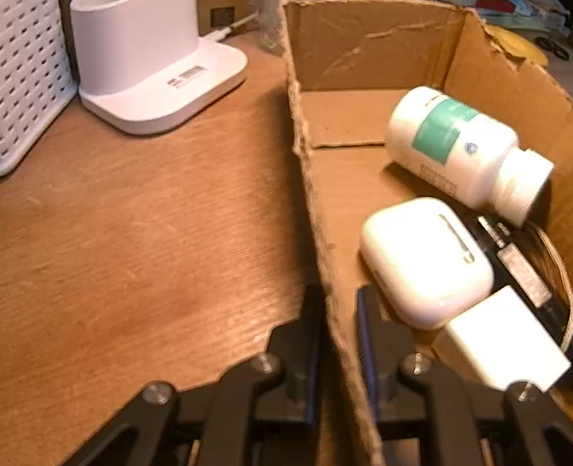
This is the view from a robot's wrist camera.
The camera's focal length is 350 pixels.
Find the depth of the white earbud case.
About 12.1 cm
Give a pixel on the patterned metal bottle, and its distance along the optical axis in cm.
Not in the image
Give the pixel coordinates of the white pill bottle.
(463, 152)
